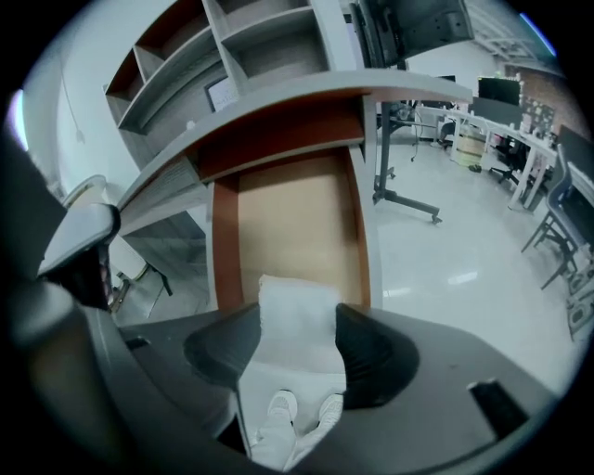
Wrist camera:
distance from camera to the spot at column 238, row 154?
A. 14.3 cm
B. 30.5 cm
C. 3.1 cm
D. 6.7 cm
A.
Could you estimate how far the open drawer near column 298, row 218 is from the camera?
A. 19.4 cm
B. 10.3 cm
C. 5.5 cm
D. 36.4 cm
A.
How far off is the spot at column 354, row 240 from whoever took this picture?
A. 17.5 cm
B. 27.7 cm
A.
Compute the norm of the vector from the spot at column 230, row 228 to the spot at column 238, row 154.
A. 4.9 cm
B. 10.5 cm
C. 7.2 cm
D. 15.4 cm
B.
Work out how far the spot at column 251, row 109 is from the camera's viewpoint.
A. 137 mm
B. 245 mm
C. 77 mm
C.
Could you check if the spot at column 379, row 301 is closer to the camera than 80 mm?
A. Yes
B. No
B.
